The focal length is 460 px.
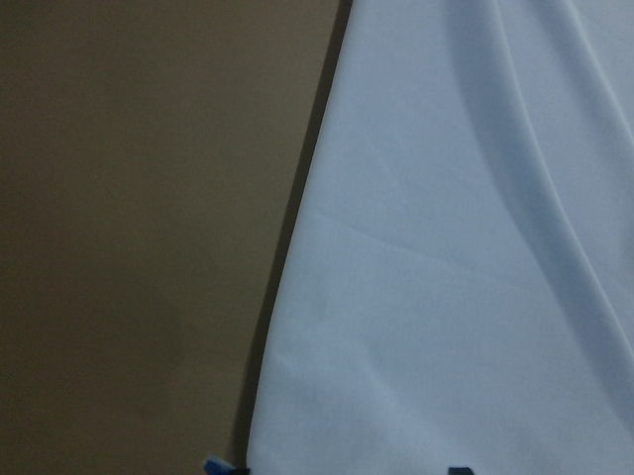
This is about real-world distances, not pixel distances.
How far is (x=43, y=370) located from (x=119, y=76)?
12.6 centimetres

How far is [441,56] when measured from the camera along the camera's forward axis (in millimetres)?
267

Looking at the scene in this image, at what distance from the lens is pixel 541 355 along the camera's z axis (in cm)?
26.9

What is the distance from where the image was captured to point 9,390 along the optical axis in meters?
0.173

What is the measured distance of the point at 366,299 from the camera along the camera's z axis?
0.231m

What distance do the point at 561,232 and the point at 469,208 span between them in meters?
0.071

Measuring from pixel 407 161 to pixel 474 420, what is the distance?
0.143 m

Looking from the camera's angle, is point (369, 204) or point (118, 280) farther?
point (369, 204)

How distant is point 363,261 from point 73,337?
5.23 inches

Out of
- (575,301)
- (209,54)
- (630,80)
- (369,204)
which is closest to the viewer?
(209,54)

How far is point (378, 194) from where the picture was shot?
0.241 m

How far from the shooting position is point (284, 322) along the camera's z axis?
0.215 metres

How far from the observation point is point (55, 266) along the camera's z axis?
18.4cm

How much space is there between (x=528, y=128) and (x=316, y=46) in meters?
0.141

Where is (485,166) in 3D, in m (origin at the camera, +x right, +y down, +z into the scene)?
(0.098, -0.043, 0.269)

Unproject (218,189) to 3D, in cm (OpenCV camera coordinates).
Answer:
(-4.5, -2.3, 21.1)

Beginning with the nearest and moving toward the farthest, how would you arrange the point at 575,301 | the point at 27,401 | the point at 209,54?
the point at 27,401 < the point at 209,54 < the point at 575,301

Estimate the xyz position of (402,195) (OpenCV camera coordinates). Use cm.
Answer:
(4.6, -2.4, 24.6)

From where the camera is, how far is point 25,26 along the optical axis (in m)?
0.191

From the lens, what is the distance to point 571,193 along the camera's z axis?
0.963 feet

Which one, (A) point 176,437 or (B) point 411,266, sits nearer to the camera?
(A) point 176,437

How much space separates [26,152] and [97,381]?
0.317 ft
